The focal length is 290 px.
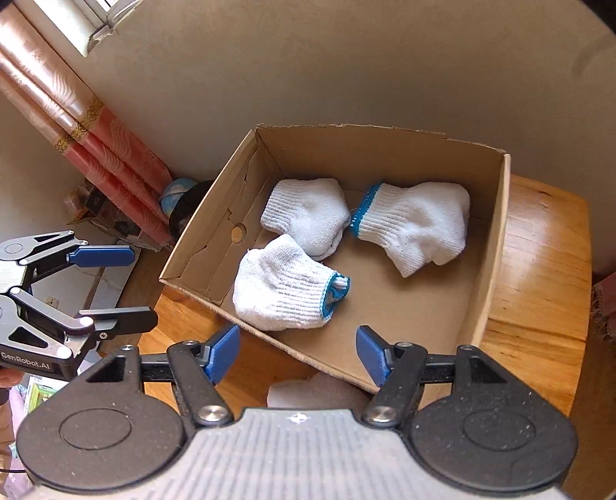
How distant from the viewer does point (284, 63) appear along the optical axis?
0.453m

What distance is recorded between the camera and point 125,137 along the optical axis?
885mm

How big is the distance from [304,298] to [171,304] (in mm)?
243

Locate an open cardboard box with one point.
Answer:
[492,246]

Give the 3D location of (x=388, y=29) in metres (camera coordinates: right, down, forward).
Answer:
(0.136, -0.358, 0.312)

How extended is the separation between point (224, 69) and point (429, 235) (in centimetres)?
56.0

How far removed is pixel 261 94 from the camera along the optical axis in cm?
55.7

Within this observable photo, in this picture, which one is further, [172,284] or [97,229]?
[97,229]

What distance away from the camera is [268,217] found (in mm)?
362

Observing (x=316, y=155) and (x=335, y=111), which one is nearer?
(x=316, y=155)

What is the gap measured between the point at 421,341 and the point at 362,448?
0.791 feet

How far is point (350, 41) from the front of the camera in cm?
36.0

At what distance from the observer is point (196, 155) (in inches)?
36.49

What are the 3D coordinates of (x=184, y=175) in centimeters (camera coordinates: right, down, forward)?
(-49.7, -38.3, 112.6)

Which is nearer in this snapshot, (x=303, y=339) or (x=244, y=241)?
(x=303, y=339)

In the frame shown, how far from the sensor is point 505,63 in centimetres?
26.1

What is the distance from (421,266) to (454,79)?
0.336 m

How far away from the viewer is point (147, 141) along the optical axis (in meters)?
0.948

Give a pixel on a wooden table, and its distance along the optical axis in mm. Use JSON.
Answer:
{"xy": [539, 269], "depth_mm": 227}
